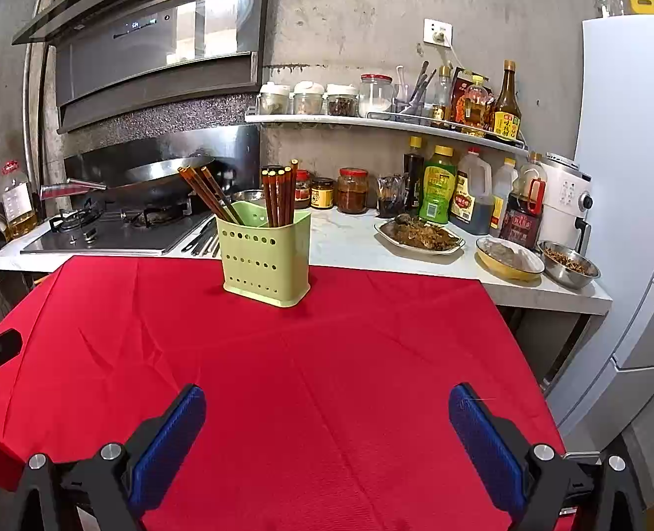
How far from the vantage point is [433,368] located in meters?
0.37

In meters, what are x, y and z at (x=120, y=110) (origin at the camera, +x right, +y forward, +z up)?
(-0.728, 0.805, 0.585)

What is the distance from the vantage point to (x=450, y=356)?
0.39 metres

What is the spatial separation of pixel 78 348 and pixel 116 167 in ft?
2.95

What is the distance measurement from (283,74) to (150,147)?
53.3cm

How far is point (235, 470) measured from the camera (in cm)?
23.3

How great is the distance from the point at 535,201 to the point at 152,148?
4.024 ft

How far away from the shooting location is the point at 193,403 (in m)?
0.10

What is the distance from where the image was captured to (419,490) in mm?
220

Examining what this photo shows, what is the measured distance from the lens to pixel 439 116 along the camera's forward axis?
739mm

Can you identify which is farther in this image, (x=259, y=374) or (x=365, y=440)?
(x=259, y=374)

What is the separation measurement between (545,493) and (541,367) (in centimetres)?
108.5

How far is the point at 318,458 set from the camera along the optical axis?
0.25 metres

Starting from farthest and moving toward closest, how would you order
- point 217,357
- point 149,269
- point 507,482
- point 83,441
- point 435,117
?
1. point 435,117
2. point 149,269
3. point 217,357
4. point 83,441
5. point 507,482

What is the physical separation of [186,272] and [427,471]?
526 mm

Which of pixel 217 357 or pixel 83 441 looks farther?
pixel 217 357

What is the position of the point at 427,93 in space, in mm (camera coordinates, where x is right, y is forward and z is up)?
(275, 724, 490)

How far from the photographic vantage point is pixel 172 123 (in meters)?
0.88

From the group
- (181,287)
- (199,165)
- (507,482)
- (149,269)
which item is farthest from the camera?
(199,165)

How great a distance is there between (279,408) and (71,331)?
0.39 m

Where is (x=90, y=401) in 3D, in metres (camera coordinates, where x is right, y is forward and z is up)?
(-0.301, 0.270, -0.160)

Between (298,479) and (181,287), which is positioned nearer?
(298,479)

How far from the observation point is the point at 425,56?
0.73 meters
